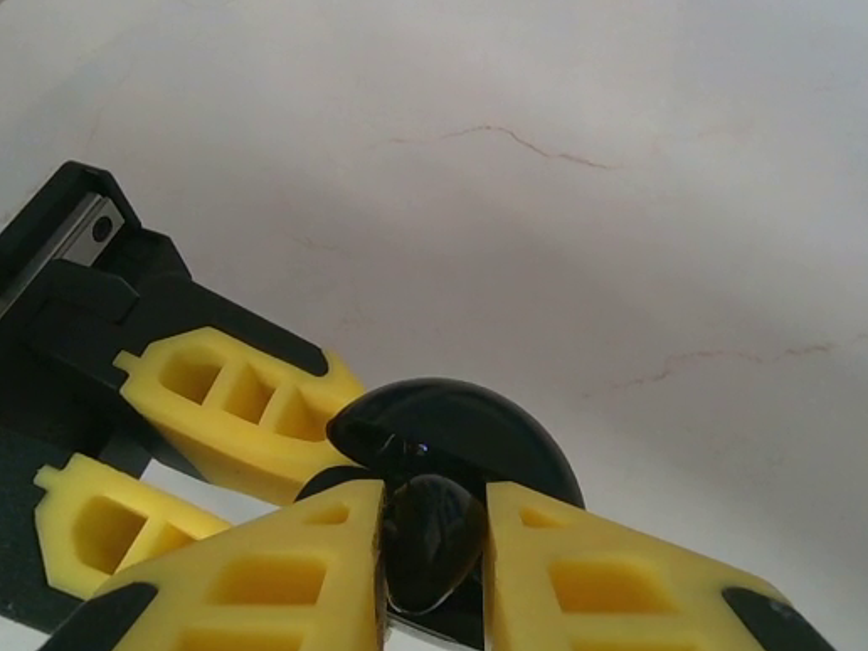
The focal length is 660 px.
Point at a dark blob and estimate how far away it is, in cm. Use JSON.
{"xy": [433, 518], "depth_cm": 8.5}
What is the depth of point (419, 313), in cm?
31.0
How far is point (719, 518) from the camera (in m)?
0.24
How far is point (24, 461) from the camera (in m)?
0.11
